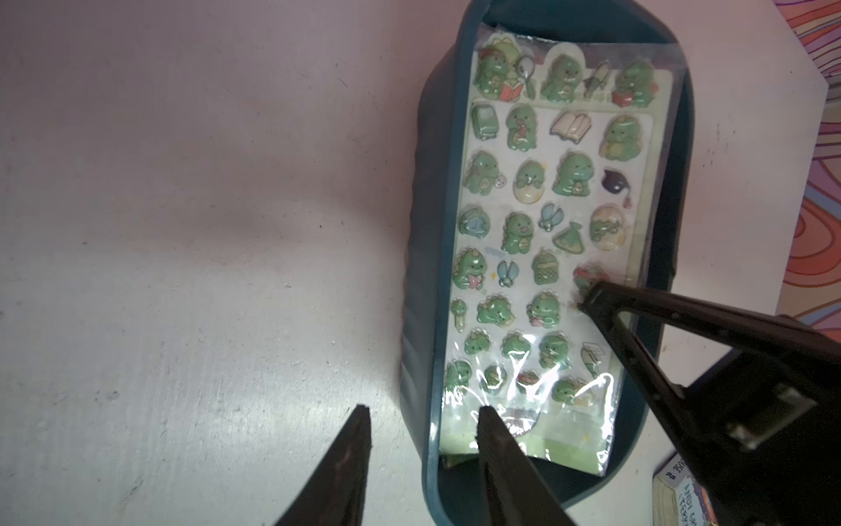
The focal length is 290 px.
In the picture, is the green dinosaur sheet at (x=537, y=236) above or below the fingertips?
The green dinosaur sheet at (x=537, y=236) appears above the fingertips in the picture.
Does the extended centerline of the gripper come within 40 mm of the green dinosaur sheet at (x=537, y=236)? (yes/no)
No.
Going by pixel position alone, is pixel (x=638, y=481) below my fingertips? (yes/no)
Yes.
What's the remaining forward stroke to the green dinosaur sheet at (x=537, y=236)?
79 mm or so.
